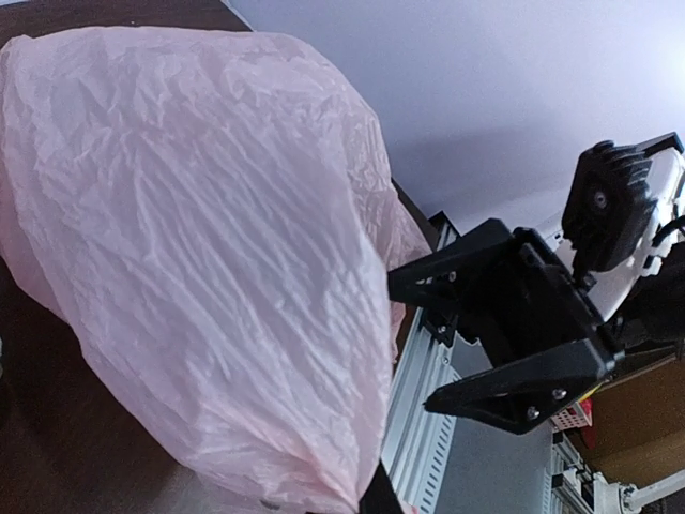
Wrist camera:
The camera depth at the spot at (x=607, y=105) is 20 inches.
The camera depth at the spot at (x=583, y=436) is 72 inches.
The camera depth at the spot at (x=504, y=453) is 20 inches.
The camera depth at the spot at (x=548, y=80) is 21 inches.
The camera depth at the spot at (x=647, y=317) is 7 inches.
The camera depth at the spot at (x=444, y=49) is 22 inches.
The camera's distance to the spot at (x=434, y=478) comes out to 15 inches.
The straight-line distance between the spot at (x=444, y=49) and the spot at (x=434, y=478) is 27 inches.
